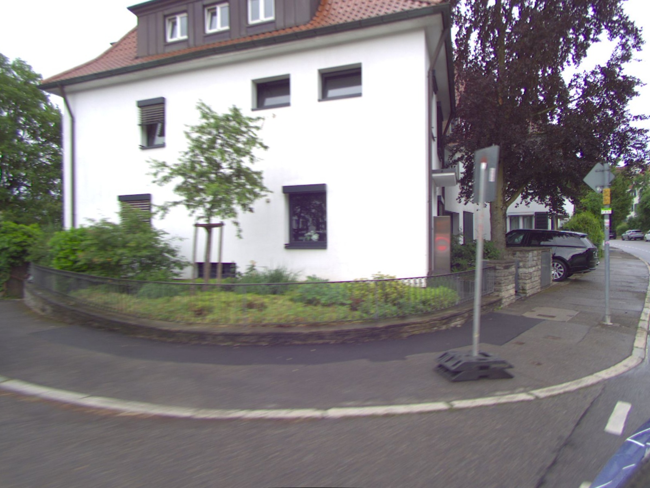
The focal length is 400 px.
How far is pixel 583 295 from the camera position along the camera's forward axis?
11.0 m

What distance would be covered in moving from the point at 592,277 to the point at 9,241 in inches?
876

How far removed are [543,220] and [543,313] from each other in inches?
569

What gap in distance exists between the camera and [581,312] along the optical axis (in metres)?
8.57

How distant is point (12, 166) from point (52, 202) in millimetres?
4417

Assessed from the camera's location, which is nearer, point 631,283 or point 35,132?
point 631,283

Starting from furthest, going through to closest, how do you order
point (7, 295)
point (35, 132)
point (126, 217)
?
point (35, 132) → point (7, 295) → point (126, 217)

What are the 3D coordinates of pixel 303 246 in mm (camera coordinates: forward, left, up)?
(10596, 557, -58)

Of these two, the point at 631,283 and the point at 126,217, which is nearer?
the point at 126,217

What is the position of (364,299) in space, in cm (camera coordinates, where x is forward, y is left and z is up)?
(775, -76, -102)

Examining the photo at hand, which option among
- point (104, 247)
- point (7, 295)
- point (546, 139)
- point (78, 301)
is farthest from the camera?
point (7, 295)

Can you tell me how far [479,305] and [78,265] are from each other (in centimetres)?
971

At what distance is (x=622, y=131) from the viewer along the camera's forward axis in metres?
13.2

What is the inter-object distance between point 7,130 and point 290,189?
16175mm

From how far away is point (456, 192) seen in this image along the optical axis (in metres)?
18.9

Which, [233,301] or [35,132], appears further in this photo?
[35,132]

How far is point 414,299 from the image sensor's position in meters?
7.57

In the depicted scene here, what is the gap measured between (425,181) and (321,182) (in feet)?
8.37

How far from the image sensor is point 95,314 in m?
7.35

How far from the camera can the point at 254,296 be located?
24.4 ft

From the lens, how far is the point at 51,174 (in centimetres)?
1949

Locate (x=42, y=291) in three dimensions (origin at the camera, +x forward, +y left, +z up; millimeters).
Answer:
(10156, 7225, -1175)

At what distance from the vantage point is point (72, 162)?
1317 centimetres
